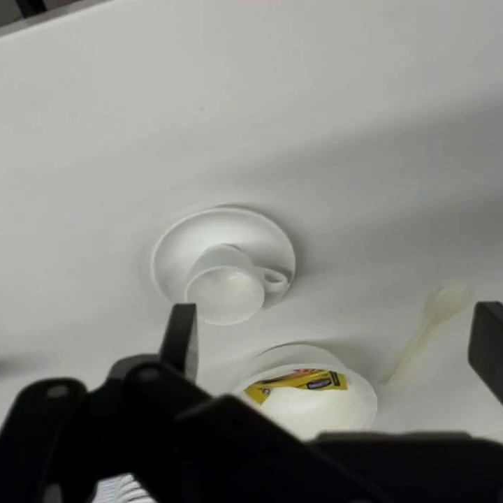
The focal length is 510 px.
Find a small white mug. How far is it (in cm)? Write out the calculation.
Pixel: (229, 285)
Edges: (190, 267), (261, 307)
Size in the image = √((261 − 190)² + (307 − 267)²) = 81 px
Real size ≈ 6.7 cm
Depth = focal length × real size ÷ size in the image = 510 × 6.7 ÷ 81 = 42.2 cm
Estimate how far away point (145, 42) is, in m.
0.331
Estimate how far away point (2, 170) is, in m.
0.381
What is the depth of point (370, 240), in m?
0.438
